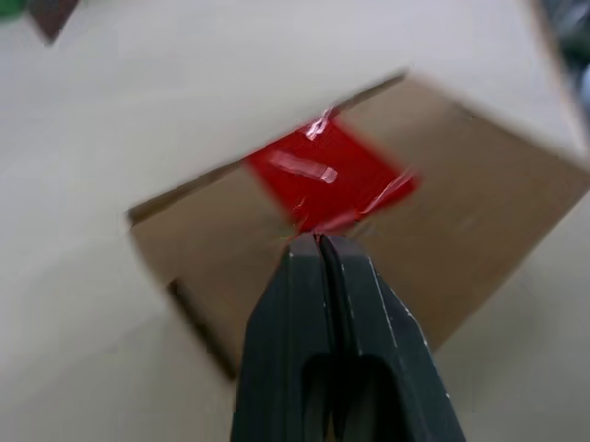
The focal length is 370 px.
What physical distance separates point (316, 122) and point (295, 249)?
0.092 meters

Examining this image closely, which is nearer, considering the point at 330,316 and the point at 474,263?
the point at 330,316

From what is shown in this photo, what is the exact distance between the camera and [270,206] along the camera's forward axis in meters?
0.122

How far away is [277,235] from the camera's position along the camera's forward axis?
0.372 ft

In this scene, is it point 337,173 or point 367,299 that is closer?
point 367,299

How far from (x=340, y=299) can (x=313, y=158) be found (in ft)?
0.271

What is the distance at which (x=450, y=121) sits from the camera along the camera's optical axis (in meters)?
0.150

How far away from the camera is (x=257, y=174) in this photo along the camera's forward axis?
0.436 ft

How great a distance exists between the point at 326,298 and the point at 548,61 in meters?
0.349

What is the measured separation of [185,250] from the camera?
112 mm

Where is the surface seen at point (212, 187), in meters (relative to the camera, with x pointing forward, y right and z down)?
(0.131, -0.030, -0.013)

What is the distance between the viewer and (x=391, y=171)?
132 mm

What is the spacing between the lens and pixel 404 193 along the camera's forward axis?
0.410 ft

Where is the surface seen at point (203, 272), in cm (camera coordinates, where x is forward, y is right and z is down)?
(10.5, -2.7, 1.4)

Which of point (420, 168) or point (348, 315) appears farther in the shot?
point (420, 168)

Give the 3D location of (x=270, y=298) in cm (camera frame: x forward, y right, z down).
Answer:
(6.6, -0.4, 1.4)

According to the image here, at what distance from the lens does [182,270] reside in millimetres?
107

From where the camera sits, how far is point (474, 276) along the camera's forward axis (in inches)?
4.05

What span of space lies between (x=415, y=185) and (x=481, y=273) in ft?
0.127

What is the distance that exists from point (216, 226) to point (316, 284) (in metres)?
0.059
